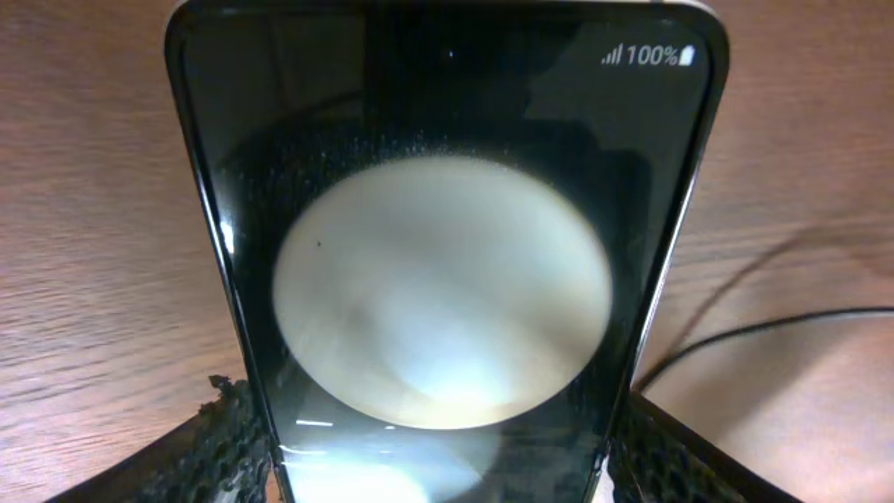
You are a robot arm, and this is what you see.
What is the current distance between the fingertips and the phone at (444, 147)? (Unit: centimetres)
From the fingertips, the distance to the phone at (444, 147) comes to 5.7 centimetres.

